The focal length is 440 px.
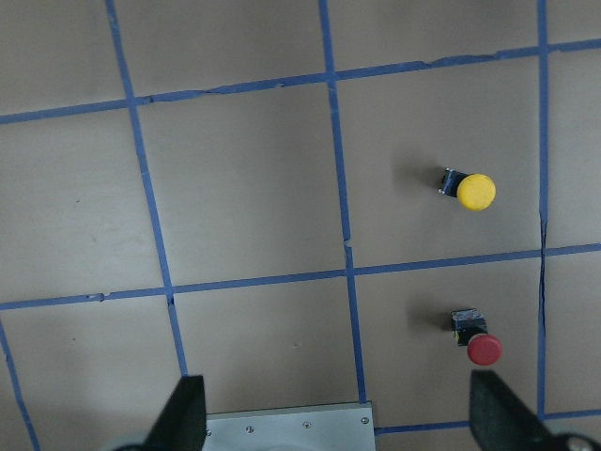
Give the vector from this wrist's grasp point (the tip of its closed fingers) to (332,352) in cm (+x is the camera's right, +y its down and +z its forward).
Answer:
(2.9, 11.4, 43.0)

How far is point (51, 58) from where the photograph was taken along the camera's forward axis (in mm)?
510

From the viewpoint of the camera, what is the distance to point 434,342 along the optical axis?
580mm

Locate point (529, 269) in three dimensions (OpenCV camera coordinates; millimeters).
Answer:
(286, 55, 551)

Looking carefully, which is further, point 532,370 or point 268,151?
point 532,370

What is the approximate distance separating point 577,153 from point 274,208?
36.7cm

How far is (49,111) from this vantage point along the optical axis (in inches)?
20.68

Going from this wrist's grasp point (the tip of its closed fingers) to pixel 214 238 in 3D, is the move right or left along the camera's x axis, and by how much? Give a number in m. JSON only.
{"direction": "left", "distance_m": 0.124}

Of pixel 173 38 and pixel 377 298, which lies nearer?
pixel 173 38

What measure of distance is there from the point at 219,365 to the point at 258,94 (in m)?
0.364

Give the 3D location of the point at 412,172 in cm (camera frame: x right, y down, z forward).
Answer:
(13.3, -6.4, 52.7)

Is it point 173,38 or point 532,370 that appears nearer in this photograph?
point 173,38

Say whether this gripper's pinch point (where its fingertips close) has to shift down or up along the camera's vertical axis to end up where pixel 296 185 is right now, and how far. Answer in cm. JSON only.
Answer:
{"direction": "up", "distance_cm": 10.7}

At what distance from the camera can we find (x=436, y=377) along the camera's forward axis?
1.944ft

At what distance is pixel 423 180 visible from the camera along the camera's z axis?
529 millimetres

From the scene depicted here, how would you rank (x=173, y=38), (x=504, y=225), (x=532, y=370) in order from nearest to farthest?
1. (x=173, y=38)
2. (x=504, y=225)
3. (x=532, y=370)

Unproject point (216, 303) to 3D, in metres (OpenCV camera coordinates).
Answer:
(-0.114, 0.103, 0.578)

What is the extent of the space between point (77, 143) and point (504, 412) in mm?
551

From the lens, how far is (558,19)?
479 mm

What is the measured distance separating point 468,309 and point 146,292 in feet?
1.382

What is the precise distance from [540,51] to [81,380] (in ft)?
2.372

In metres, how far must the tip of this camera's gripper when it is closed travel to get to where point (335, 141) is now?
0.395

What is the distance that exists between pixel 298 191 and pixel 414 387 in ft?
1.029

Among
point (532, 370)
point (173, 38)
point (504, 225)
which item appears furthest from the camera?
point (532, 370)

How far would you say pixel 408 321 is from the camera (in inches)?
22.60

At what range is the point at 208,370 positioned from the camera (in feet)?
1.980

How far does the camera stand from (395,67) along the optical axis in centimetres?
49.8
